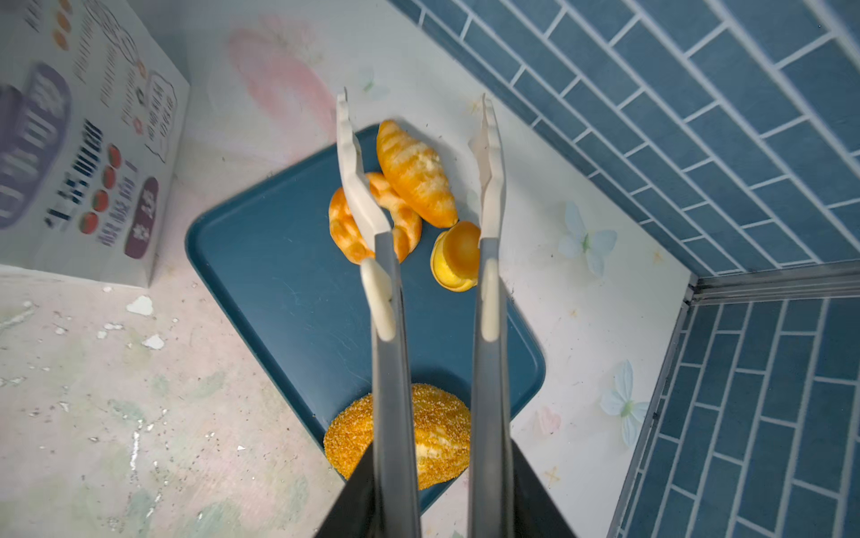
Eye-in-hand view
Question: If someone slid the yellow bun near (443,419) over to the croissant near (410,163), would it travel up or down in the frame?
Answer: up

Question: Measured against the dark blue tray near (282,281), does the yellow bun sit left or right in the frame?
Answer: right

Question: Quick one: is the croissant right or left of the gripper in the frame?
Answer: left

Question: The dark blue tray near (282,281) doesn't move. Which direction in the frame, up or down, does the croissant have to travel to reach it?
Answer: down

